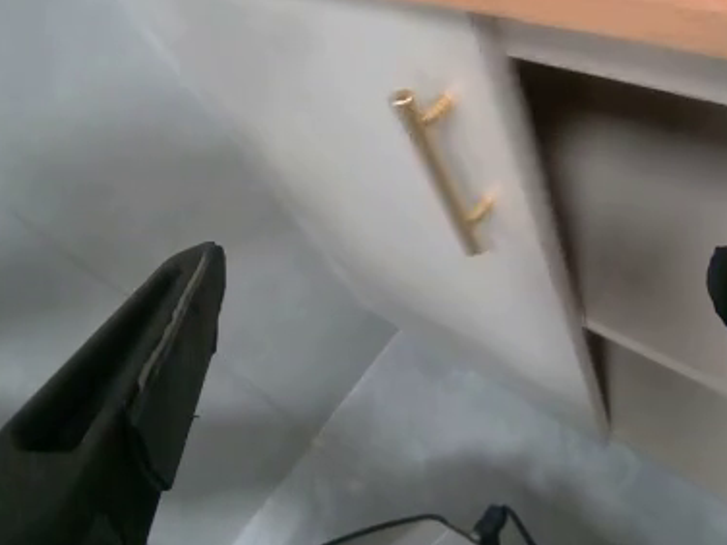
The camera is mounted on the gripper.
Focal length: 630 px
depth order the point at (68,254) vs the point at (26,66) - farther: The point at (68,254).
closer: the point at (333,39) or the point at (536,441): The point at (333,39).
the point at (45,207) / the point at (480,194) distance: 43.7cm.
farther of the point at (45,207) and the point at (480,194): The point at (45,207).
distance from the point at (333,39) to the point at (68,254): 41.0cm.
